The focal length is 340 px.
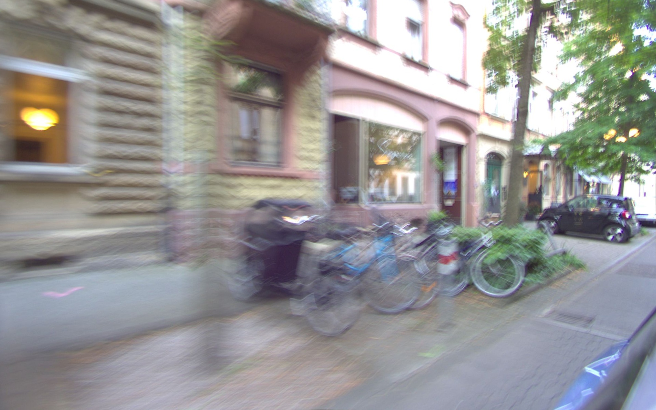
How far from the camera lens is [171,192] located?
5911mm

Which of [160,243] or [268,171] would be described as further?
[268,171]

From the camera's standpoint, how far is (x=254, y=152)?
23.9 feet

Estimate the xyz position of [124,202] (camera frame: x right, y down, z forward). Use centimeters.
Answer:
(-323, 2, 552)

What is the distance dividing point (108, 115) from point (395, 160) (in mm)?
9546

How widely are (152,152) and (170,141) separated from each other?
1.39 ft

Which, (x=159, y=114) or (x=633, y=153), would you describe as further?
(x=633, y=153)

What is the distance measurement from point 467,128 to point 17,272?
13715 millimetres

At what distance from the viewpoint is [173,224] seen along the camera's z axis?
5915mm

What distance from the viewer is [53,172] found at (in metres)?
5.13

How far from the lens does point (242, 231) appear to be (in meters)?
4.79

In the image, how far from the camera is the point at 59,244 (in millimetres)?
4988

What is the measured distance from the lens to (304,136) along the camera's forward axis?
7821mm

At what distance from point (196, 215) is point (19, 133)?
24.9 ft

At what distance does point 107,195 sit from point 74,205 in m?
0.45

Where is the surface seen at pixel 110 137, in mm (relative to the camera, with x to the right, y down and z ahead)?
(-3391, -970, 5405)

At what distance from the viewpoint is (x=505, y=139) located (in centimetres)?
1496

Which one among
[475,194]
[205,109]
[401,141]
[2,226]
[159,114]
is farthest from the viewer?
[475,194]

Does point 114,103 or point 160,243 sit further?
point 160,243

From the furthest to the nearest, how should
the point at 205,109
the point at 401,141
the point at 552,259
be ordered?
1. the point at 401,141
2. the point at 552,259
3. the point at 205,109

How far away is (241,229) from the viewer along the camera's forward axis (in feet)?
15.5

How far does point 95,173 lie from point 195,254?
197 cm

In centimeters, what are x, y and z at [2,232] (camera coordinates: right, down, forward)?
(-440, 41, 465)
